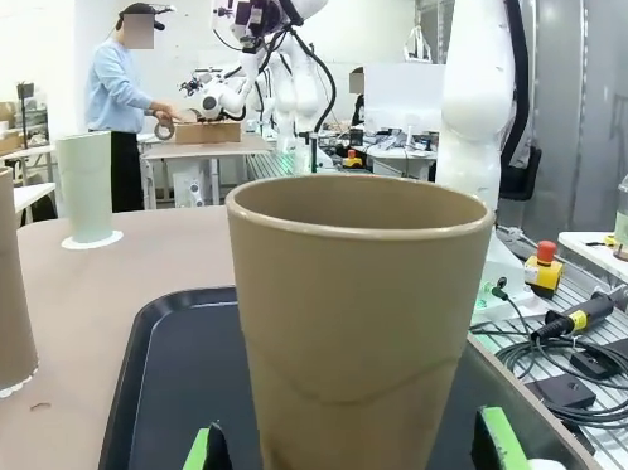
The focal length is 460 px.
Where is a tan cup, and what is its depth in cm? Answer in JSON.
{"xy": [361, 269], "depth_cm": 11.3}
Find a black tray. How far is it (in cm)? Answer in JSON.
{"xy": [184, 379], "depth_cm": 31.4}
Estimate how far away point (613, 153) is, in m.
2.733
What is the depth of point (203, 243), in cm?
60.2
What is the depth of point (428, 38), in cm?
519.2
